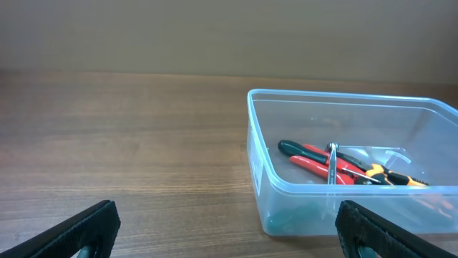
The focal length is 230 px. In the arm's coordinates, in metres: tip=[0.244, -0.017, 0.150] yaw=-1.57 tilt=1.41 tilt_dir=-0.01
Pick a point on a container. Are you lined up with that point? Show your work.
Container: pixel (395, 131)
Spot straight below the gripper: below the image
Error right in the image ~ 0.293 m
Error up in the image ~ 0.261 m
Image right, in the arm's axes = (cos(yaw), sin(yaw)) = (cos(-1.57), sin(-1.57)) = (0.001, -1.000)
Image up, in the arm's axes = (-sin(yaw), cos(yaw)) = (1.000, 0.001)
Move = error right * image right + error up * image up = 0.293 * (0.001, -1.000) + 0.261 * (1.000, 0.001) = (0.261, -0.293) m
Goal = tip + move = (0.244, -0.017) + (0.261, -0.293) = (0.505, -0.310) m
Length of the move = sqrt(0.261**2 + (-0.293)**2) = 0.392 m
Lined up (within 0.02 m)? 0.392 >= 0.02, so no
